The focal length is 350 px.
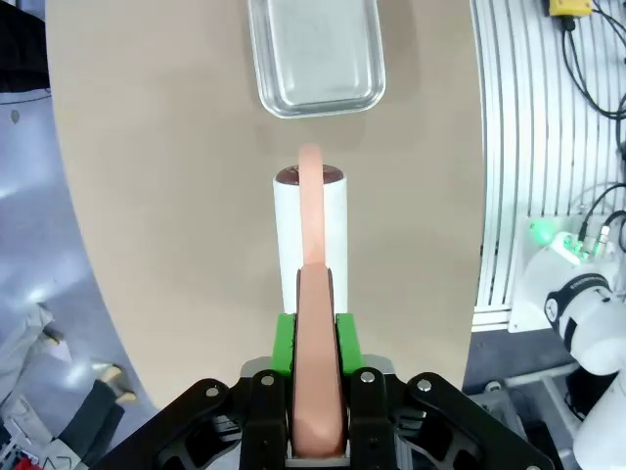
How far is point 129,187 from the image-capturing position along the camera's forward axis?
0.454 metres

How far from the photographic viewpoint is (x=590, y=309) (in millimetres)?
397

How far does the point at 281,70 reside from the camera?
0.365 m

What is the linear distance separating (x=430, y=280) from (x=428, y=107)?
0.225 metres

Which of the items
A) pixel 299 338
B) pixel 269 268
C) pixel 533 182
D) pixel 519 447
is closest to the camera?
pixel 519 447

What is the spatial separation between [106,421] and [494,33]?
7.519 feet

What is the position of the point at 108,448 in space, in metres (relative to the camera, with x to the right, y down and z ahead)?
(-1.164, 1.186, 1.535)

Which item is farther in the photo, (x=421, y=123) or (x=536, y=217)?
(x=536, y=217)

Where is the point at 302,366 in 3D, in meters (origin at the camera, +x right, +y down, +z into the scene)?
(-0.003, 0.042, 0.114)

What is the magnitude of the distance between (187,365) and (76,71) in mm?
511

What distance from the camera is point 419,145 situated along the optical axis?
1.297 ft

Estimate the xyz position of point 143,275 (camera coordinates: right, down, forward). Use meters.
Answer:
(-0.263, 0.054, 0.507)

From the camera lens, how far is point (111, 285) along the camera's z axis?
1.718 feet

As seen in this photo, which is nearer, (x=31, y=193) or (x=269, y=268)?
(x=269, y=268)

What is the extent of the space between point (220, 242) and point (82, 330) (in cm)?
181.3

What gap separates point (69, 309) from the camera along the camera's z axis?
167.0 centimetres

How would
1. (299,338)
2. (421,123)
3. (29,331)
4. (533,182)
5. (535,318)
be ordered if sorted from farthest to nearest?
(29,331), (535,318), (533,182), (421,123), (299,338)

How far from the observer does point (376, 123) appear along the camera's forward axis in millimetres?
392

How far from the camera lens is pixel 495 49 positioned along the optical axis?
1.500 ft

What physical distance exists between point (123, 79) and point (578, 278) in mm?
735

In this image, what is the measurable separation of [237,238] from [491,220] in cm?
42.3

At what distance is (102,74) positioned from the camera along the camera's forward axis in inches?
15.54

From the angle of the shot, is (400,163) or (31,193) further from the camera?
(31,193)
